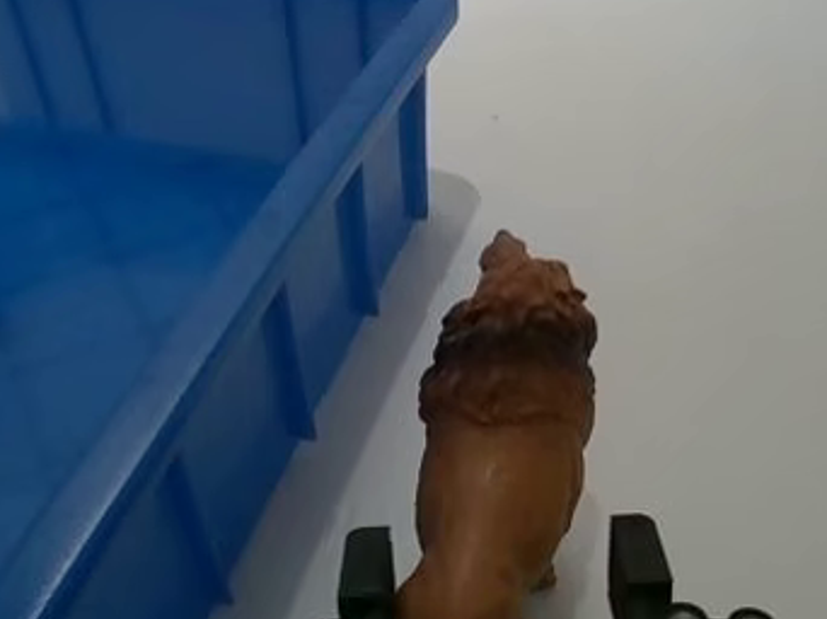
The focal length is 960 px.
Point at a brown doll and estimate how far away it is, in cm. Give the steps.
Pixel: (509, 385)
Endpoints: (419, 489), (573, 507)
Span in the image = sqrt((573 - 419)^2 + (507 - 489)^2) = 155 px
Physical span: about 2.8 cm
Distance = focal length * physical span / span in the image = 960 * 2.8 / 155 = 17.3 cm
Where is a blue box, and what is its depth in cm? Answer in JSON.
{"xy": [148, 148], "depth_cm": 32.7}
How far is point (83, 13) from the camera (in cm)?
30.2
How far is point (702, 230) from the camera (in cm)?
30.8
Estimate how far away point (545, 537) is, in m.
0.17
